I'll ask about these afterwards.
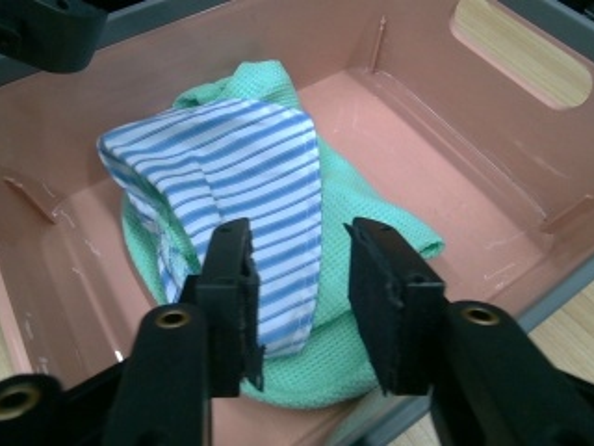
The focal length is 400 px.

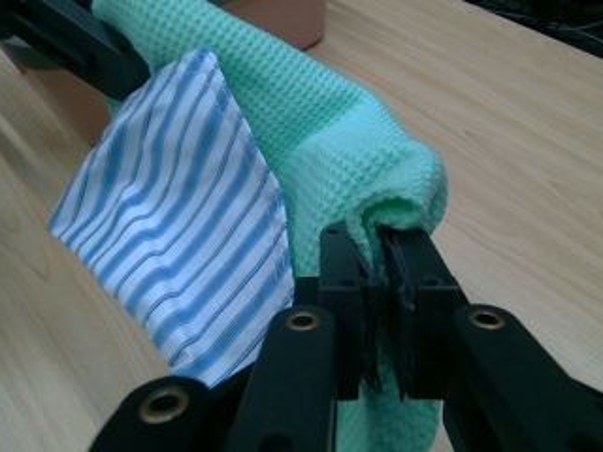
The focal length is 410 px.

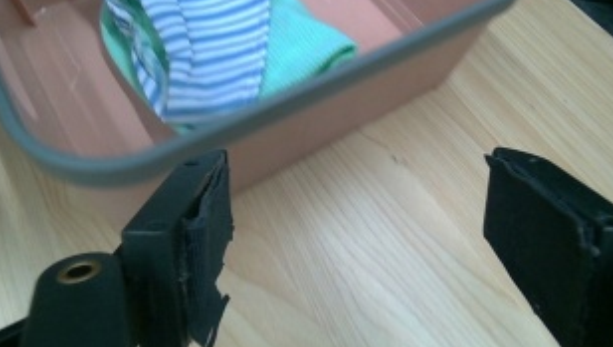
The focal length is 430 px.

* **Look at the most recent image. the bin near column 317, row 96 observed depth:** 0.182 m
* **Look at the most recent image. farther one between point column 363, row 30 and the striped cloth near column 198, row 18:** Point column 363, row 30
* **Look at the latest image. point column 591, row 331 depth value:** 0.070 m
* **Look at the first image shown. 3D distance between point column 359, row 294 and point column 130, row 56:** 0.168 m
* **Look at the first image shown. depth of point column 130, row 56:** 0.193 m
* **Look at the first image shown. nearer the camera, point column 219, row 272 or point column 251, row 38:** Point column 219, row 272
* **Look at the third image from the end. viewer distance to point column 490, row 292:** 0.213 m
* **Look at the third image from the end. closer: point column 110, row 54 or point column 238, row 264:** Point column 238, row 264
